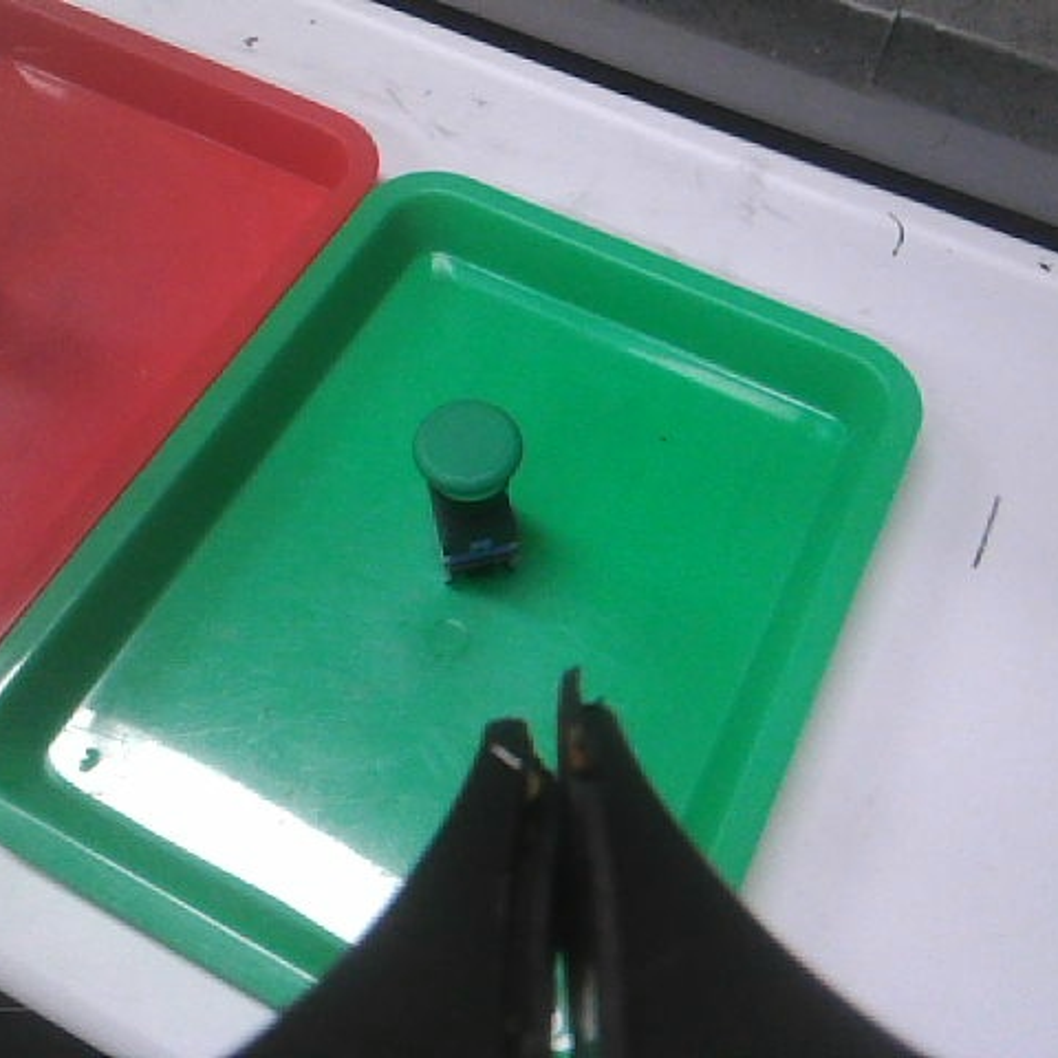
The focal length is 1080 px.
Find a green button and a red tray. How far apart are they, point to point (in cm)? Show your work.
Green button: at (468, 439), depth ≈ 37.1 cm
Red tray: at (131, 192), depth ≈ 52.0 cm
Offset across the image ≈ 21.1 cm
Depth offset = 52.0 - 37.1 = 14.9 cm
Distance = sqrt(offset across the image^2 + depth offset^2) = sqrt(21.1^2 + 14.9^2) = 25.8 cm
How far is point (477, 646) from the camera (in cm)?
41.4
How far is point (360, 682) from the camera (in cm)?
40.5
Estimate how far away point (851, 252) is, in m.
0.528
